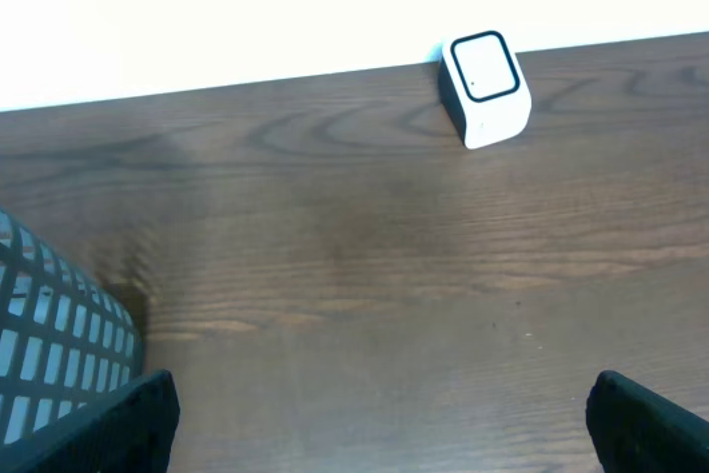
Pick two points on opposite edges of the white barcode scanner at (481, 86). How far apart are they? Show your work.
True size ≈ 13.4 cm
Opposite edges: (465, 36), (500, 140)
Size in the image = √((500 - 465)² + (140 - 36)²) = 110 px
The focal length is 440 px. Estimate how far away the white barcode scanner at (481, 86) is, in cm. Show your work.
Distance from the camera = focal length · true size / size in the image = 440 · 13.4 / 110 = 53.6 cm
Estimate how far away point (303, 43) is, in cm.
57.5
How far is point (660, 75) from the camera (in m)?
0.62
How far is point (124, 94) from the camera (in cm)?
60.4
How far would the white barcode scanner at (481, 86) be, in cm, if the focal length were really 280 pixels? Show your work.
Distance from the camera = focal length · true size / size in the image = 280 · 13.4 / 110 = 34.1 cm
